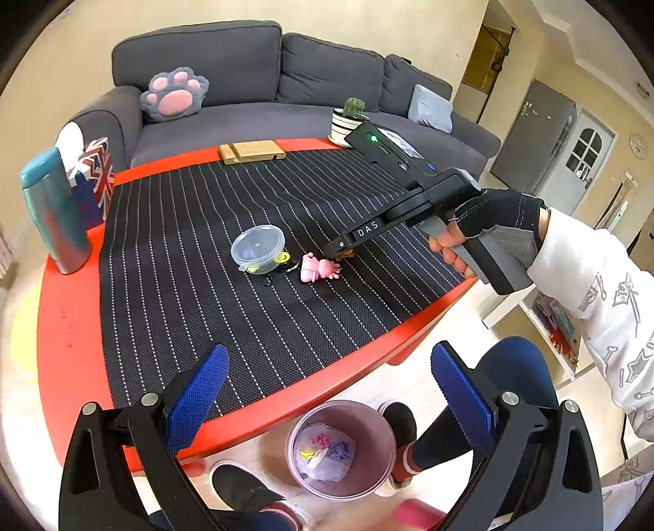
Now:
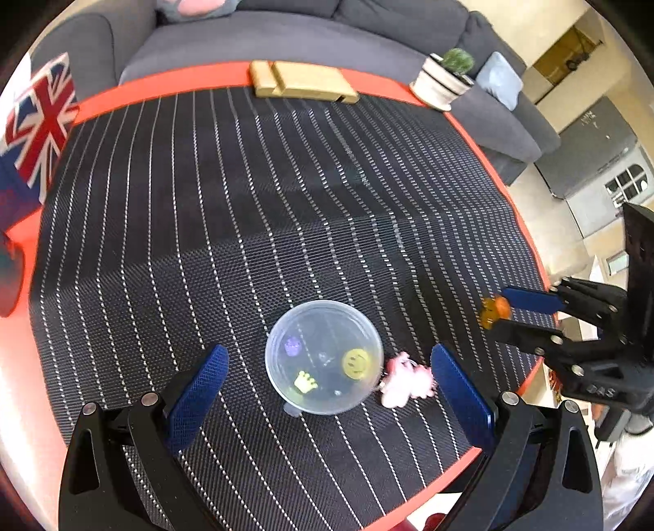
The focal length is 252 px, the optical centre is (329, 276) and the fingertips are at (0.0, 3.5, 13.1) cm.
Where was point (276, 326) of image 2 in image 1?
[235, 240]
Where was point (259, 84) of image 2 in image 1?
[225, 157]
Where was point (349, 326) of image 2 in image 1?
[271, 233]
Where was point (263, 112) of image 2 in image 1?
[230, 172]
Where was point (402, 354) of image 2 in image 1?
[309, 253]
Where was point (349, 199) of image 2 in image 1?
[278, 201]
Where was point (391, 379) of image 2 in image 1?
[303, 265]
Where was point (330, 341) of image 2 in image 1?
[260, 239]
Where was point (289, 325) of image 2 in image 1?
[241, 238]
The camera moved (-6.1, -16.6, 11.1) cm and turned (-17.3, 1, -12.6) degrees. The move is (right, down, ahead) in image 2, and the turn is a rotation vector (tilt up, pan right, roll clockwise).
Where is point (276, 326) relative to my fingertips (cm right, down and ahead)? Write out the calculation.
Match in image 1: (235, 240)
Lens distortion: small
With the camera's turn undone = (235, 240) rotated by (17.3, -1, 12.6) degrees = (240, 133)
Shift in y = 133 - 326 = -193 px
Pixels from centre = 133 - 276 = -143 px
Depth = (focal length · move down - pixels from centre · move ahead) / shift = (252 · (-16.6) - (-143) · 11.1) / (-193) = (-4183.2 - (-1587.3)) / (-193) = -2595.9 / (-193) = 13.5 cm
Right of the camera = (x - centre x) · depth / focal length = (276 - 329) · 13.5 / 252 = -2.8 cm
Down from the camera = (y - centre y) · depth / focal length = (326 - 276) · 13.5 / 252 = 2.7 cm
From the fingertips = (right, down, depth) - fingertips = (-2.8, 2.7, 13.5) - (0.0, 3.5, 13.1) = (-2.8, -0.8, 0.4) cm
Would closing now pinch that exact spot? maybe
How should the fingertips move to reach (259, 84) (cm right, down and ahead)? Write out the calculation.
Match in image 1: (225, 157)
Lens distortion: too large to triangulate
Estimated depth ≈ 20.3 cm
Right of the camera ≈ -7.5 cm
Down from the camera ≈ -20.5 cm
From the fingertips = (right, down, depth) - fingertips = (-7.5, -20.5, 20.3) - (0.0, 3.5, 13.1) = (-7.5, -24.0, 7.2) cm
Would closing now pinch that exact spot? no
